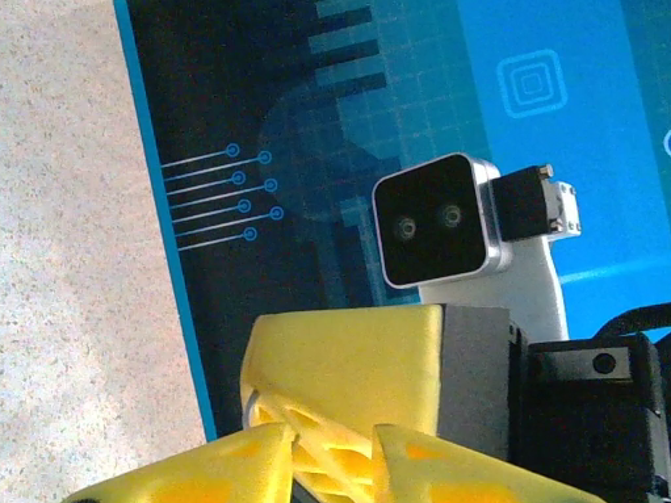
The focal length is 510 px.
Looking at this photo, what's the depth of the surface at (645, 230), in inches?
The camera is 24.5 inches from the surface at (645, 230).
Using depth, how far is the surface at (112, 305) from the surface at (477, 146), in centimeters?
My estimate is 45.9 centimeters.
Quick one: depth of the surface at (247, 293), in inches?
It's roughly 25.8 inches from the lens.
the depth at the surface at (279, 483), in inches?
Looks like 3.2 inches.
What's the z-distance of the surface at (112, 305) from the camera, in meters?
It's 0.441 meters away.
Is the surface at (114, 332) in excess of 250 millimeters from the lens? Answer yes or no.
yes
